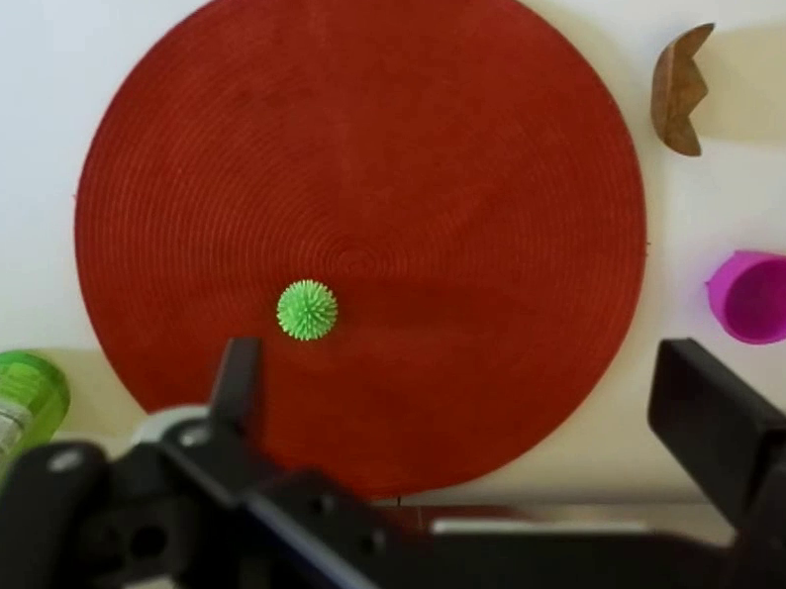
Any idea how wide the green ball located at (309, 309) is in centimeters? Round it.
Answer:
4 centimeters
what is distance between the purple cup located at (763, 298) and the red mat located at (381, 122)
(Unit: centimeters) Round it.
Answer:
27 centimeters
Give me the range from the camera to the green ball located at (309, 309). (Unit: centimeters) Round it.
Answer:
45 centimeters
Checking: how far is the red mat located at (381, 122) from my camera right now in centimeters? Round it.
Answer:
45 centimeters
